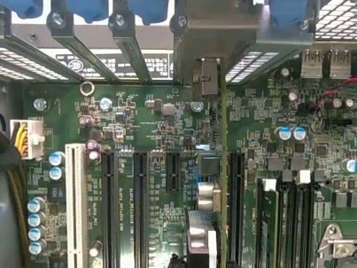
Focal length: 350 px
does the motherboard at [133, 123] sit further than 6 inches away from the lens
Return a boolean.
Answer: true
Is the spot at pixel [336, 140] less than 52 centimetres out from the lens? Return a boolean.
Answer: true
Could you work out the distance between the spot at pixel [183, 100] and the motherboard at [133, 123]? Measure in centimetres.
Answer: around 3.6 centimetres
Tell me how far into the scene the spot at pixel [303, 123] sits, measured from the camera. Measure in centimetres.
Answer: around 22.9 centimetres
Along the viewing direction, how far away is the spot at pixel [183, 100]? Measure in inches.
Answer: around 9.0 inches
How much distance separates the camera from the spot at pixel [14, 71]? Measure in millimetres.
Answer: around 187 millimetres
